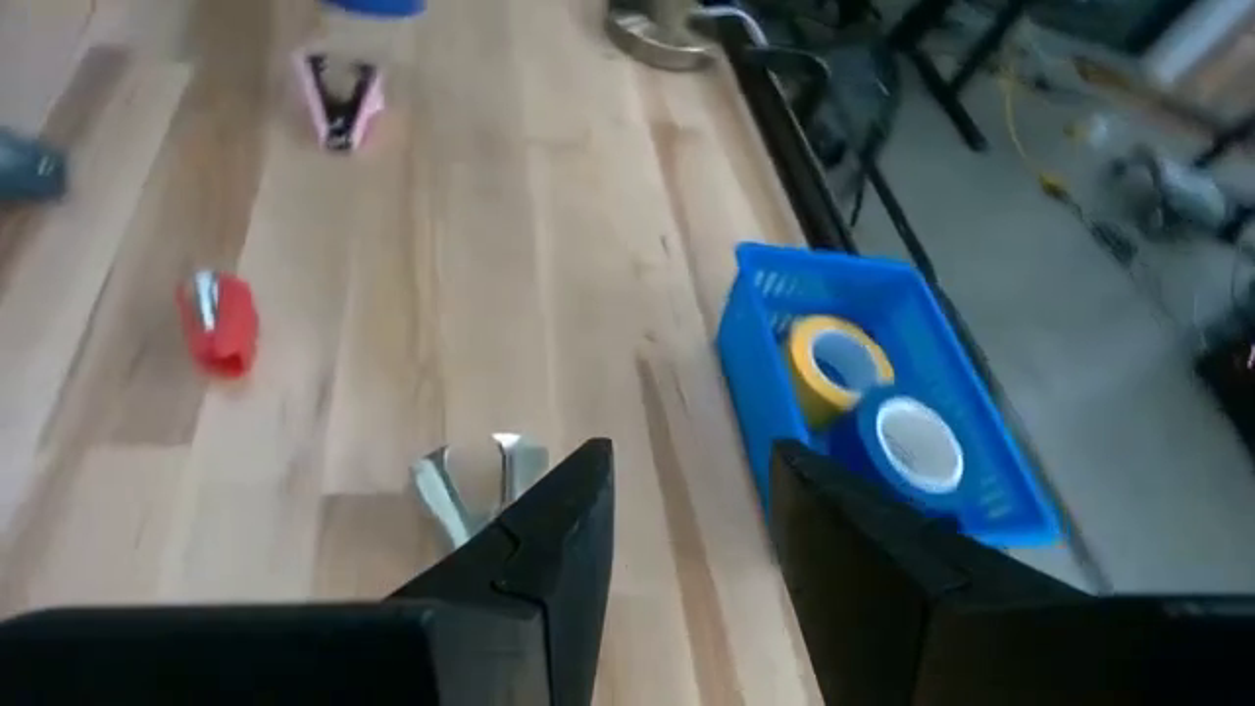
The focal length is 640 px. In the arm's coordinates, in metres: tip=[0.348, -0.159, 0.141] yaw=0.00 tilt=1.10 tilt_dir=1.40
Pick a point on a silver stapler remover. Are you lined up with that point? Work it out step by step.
Silver stapler remover: at (446, 499)
Spot straight below the gripper: (530, 677)
Gap right in the picture: about -0.040 m
Gap up in the picture: about 0.049 m
Picture right, in the arm's axes = (cos(yaw), sin(yaw)) = (cos(0.00), sin(0.00)) = (1.000, 0.000)
Picture up, in the arm's axes = (-sin(yaw), cos(yaw)) = (0.000, 1.000)
Move = gap right * picture right + gap up * picture up = -0.040 * (1.000, 0.000) + 0.049 * (0.000, 1.000) = (-0.040, 0.049) m
Goal = tip + move = (0.348, -0.159) + (-0.040, 0.049) = (0.308, -0.110) m
Distance to move = sqrt((-0.040)^2 + 0.049^2) = 0.063 m
Lined up (within 0.02 m)? 0.063 >= 0.02, so no
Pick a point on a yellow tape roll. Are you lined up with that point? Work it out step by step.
Yellow tape roll: at (840, 359)
Spot straight below the gripper: (530, 677)
Gap right in the picture: about 0.149 m
Gap up in the picture: about 0.168 m
Picture right, in the arm's axes = (cos(yaw), sin(yaw)) = (cos(0.00), sin(0.00)) = (1.000, 0.000)
Picture up, in the arm's axes = (-sin(yaw), cos(yaw)) = (0.000, 1.000)
Move = gap right * picture right + gap up * picture up = 0.149 * (1.000, 0.000) + 0.168 * (0.000, 1.000) = (0.149, 0.168) m
Goal = tip + move = (0.348, -0.159) + (0.149, 0.168) = (0.497, 0.009) m
Distance to move = sqrt(0.149^2 + 0.168^2) = 0.225 m
Lined up (within 0.02 m)? 0.225 >= 0.02, so no
